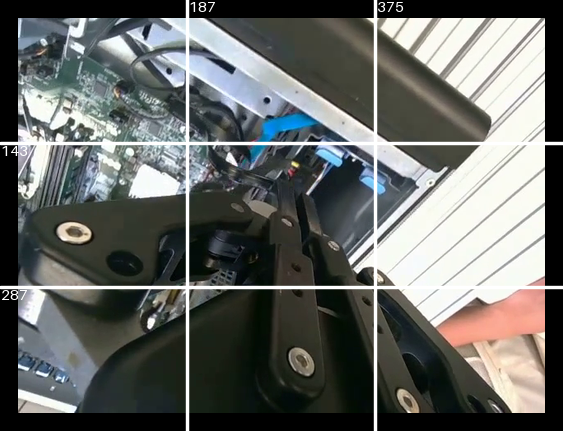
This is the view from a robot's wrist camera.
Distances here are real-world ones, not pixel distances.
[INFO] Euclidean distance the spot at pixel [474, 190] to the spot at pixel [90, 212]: 38.1 centimetres
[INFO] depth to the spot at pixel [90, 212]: 8.0 centimetres
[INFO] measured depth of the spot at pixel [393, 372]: 7.4 centimetres
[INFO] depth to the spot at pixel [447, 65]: 29.2 centimetres
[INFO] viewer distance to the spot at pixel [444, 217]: 37.7 centimetres
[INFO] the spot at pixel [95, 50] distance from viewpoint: 31.0 centimetres
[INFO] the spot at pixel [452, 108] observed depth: 16.3 centimetres
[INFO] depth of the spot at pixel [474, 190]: 35.7 centimetres
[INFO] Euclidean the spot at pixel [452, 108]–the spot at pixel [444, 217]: 24.4 centimetres
